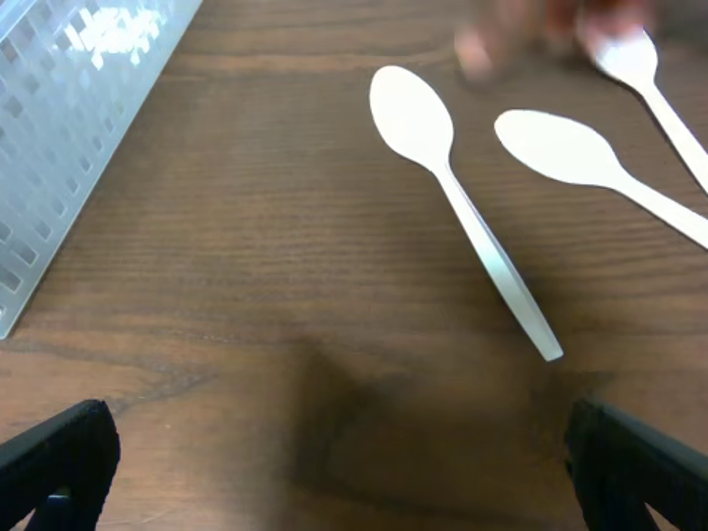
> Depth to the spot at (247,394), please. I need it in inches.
7.4 in
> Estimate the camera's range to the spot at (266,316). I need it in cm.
20.4 cm
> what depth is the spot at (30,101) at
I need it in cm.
19.6 cm
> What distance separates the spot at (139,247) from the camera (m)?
0.222 m
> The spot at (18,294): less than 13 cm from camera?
no
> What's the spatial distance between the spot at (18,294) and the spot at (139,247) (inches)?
2.2 in
